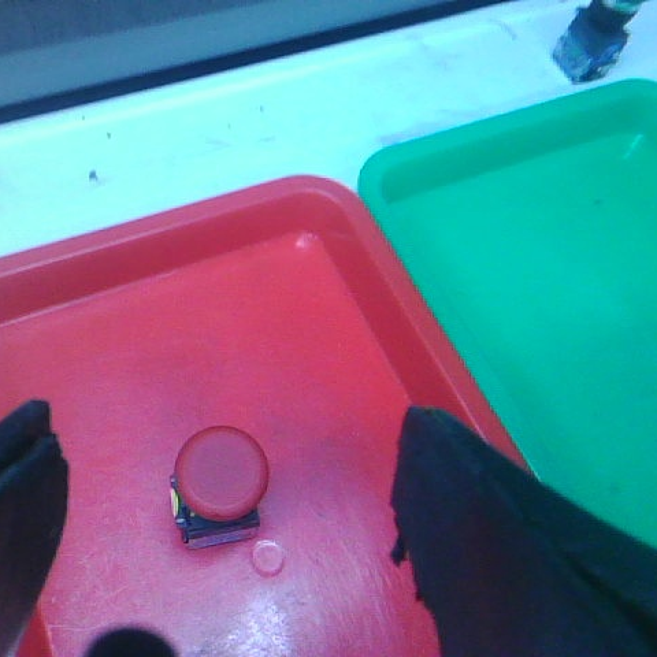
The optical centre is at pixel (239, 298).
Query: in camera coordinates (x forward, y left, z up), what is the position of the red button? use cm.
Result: (27.0, 0.7, -6.9)
